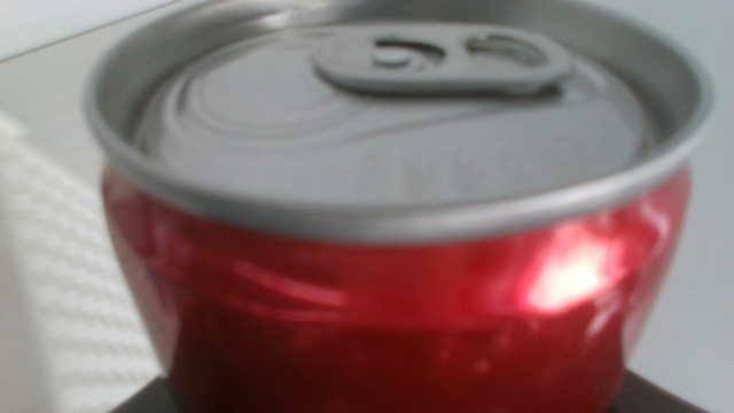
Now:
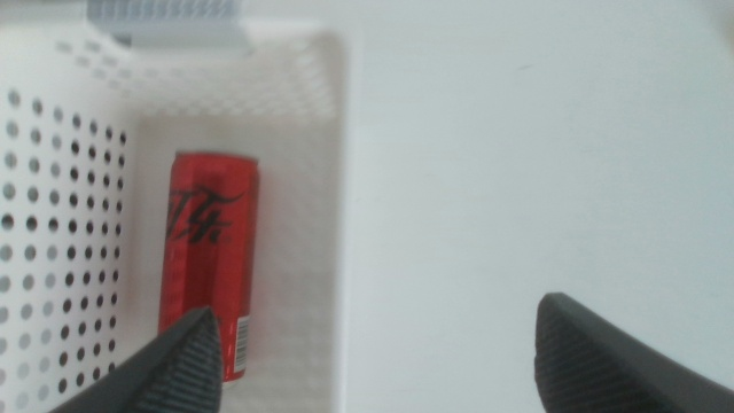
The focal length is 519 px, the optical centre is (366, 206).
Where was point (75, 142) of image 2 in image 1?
out of view
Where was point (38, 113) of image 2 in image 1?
out of view
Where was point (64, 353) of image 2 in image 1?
out of view
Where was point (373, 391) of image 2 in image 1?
out of view
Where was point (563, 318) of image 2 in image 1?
on the gripper
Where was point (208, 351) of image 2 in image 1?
on the gripper
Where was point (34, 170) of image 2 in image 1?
out of view
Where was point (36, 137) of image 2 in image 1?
out of view
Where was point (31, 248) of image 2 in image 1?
out of view
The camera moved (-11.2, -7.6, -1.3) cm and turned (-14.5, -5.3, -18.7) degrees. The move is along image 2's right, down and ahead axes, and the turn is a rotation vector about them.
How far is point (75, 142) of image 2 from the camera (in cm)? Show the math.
In image 1: out of view, so can't triangulate
Estimated depth ≈ 30.9 cm
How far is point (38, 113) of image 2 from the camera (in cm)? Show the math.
In image 1: out of view, so can't triangulate
Estimated depth ≈ 28.0 cm
